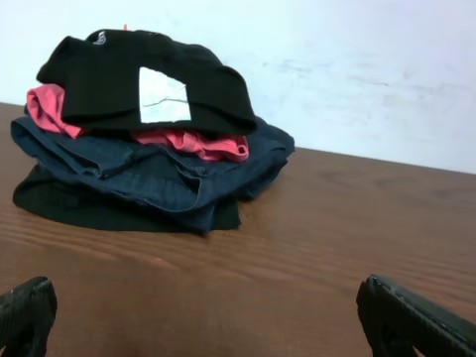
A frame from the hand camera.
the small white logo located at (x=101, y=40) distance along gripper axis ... 12.9 inches
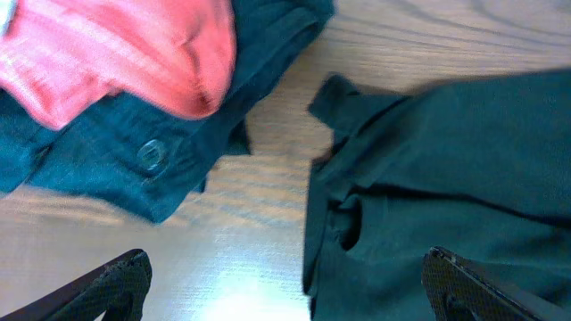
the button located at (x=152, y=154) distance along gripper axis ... 3.8 inches
